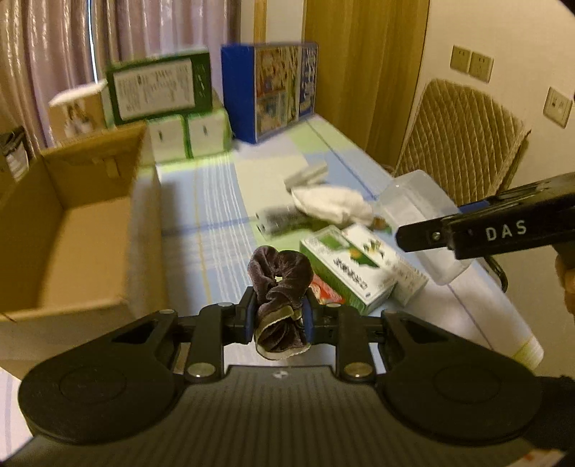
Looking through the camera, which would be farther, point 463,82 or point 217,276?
point 463,82

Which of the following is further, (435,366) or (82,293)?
(82,293)

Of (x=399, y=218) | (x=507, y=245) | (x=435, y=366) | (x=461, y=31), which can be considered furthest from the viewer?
(x=461, y=31)

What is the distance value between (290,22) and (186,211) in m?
0.692

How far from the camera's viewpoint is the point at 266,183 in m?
0.473

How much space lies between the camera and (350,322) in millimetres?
87

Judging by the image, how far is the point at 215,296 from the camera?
0.973 feet

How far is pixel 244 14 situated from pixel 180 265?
1.322 m

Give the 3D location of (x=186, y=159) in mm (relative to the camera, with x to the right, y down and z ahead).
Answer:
(-197, -145, 528)

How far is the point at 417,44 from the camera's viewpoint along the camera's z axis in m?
0.729

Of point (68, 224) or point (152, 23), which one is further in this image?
point (152, 23)

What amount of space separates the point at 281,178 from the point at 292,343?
1.253 feet

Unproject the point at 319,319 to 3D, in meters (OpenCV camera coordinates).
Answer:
(0.016, 0.038, 0.106)

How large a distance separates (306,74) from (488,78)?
1.954 ft

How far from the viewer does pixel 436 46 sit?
0.687 metres

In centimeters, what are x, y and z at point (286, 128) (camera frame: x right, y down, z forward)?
(1.4, -25.9, 66.5)

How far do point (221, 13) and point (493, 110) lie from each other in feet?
4.414

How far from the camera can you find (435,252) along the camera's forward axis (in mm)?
164

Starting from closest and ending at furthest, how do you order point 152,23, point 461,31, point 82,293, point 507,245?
1. point 507,245
2. point 82,293
3. point 461,31
4. point 152,23

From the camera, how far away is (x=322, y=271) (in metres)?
0.307

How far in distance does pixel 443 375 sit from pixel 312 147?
58.2cm

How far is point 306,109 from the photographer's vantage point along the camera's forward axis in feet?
2.307

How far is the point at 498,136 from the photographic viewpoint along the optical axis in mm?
550
